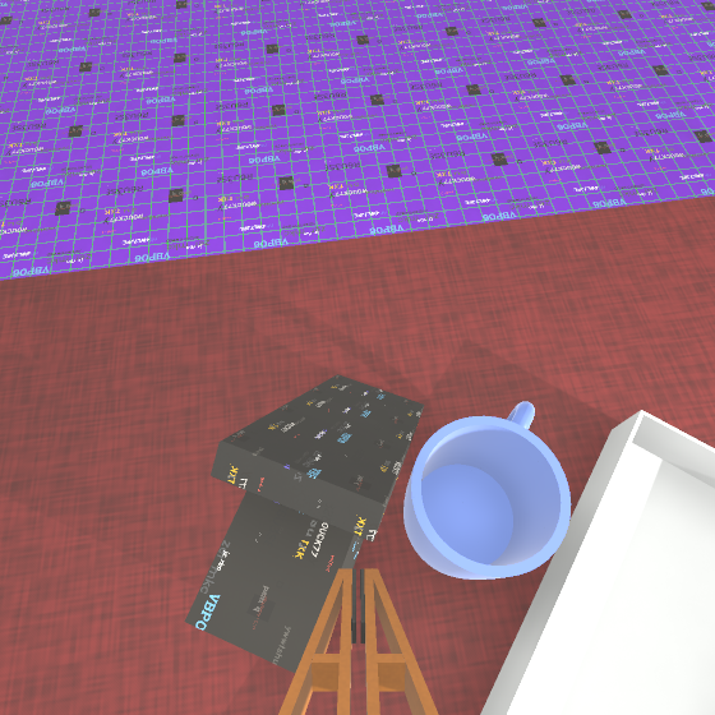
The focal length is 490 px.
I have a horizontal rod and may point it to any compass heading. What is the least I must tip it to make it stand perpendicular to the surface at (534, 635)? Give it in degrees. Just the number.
1
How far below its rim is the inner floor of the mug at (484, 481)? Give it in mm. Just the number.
78
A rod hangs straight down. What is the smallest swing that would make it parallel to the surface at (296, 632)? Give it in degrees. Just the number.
90
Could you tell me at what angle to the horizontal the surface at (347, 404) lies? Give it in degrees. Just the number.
56
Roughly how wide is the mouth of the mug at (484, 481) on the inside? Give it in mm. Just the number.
69
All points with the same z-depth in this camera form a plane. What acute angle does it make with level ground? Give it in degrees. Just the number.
26
